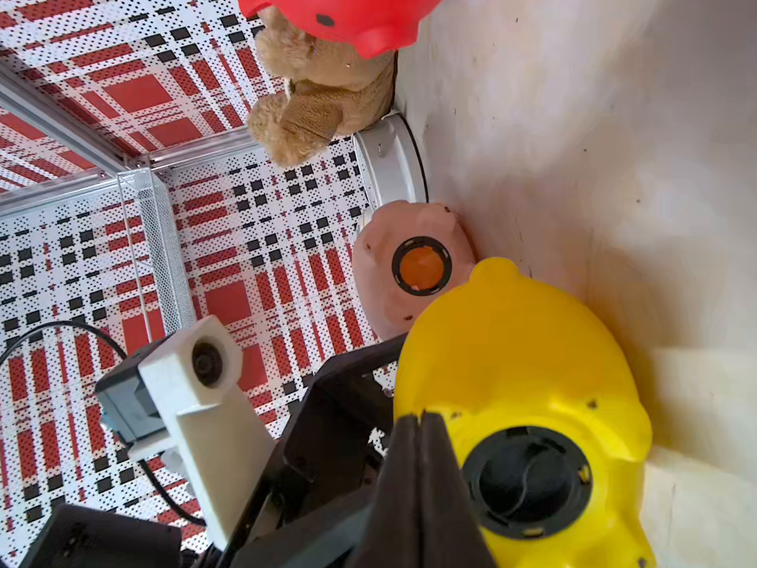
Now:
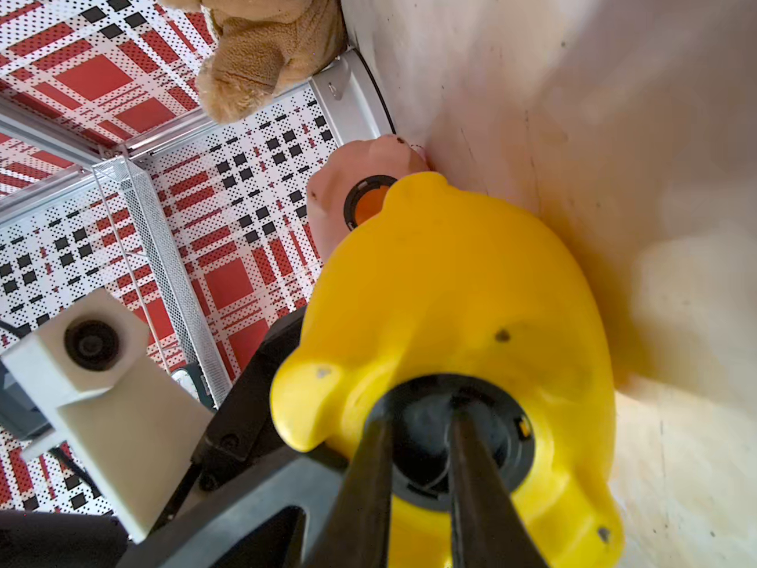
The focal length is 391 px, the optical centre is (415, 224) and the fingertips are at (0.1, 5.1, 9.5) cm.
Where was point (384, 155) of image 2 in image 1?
[432, 220]
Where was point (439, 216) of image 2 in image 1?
[528, 304]
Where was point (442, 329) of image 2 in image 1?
[538, 392]
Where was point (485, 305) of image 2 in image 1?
[574, 378]
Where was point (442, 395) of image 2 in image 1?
[525, 442]
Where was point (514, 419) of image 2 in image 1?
[578, 467]
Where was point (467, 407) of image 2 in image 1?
[546, 454]
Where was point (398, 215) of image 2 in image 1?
[486, 294]
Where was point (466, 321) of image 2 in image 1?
[556, 391]
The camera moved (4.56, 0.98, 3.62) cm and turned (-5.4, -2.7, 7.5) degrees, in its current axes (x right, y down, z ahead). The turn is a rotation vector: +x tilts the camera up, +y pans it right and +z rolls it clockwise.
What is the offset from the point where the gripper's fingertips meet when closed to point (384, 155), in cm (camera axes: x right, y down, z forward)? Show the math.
In image 1: (432, 220)
Lens distortion: small
Corrected for the turn = (432, 220) rotated by (5.4, 2.7, -7.5) degrees = (448, 180)
Parallax in x = 448 - 384 = 64 px
Pixels from centre = 448 - 415 = 33 px
Depth = (focal length * move right - pixels from centre * move ahead) / parallax = (391 * 4.56 - 33 * 3.62) / 64 = (1782.96 - 119.46) / 64 = 1663.5 / 64 = 26.0 cm
Right of the camera ~ -2.1 cm
Down from the camera ~ -4.3 cm
Offset = (right, down, depth) - fingertips = (-2.1, -4.3, 26.0) - (0.1, 5.1, 9.5) = (-2.2, -9.4, 16.5) cm
Between the fingers? no
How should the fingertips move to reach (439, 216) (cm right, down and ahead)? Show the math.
In image 1: (528, 304)
Lens distortion: small
Corrected for the turn = (528, 304) rotated by (5.4, 2.7, -7.5) degrees = (554, 251)
Parallax in x = 554 - 439 = 115 px
Pixels from centre = 554 - 415 = 139 px
Depth = (focal length * move right - pixels from centre * move ahead) / parallax = (391 * 4.56 - 139 * 3.62) / 115 = (1782.96 - 503.18) / 115 = 1279.78 / 115 = 11.1 cm
Right of the camera = (x - centre x) * depth / focal length = (439 - 415) * 11.1 / 391 = 0.7 cm
Down from the camera = (y - centre y) * depth / focal length = (216 - 224) * 11.1 / 391 = -0.2 cm
Offset = (right, down, depth) - fingertips = (0.7, -0.2, 11.1) - (0.1, 5.1, 9.5) = (0.6, -5.3, 1.6) cm
Between the fingers? no
